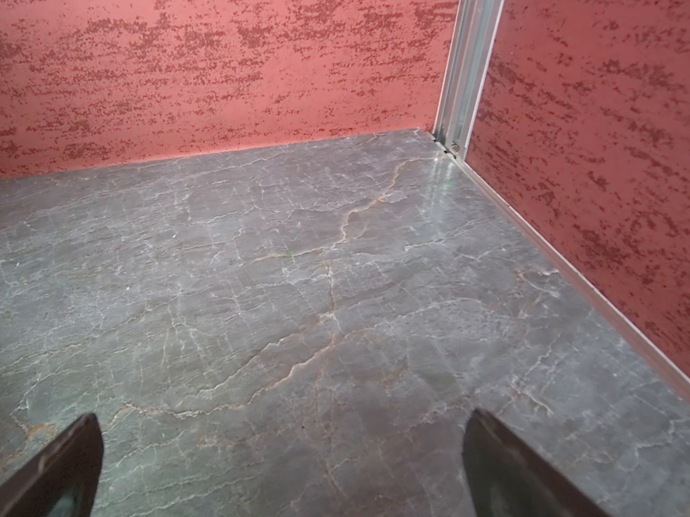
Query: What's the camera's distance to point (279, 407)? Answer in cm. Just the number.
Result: 21.3
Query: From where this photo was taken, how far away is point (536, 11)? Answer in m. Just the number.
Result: 0.368
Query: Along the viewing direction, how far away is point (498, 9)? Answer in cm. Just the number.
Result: 40.6
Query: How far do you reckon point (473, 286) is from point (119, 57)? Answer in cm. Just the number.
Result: 39.7
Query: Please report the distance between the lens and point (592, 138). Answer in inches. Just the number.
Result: 13.5
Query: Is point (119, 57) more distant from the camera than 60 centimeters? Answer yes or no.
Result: no
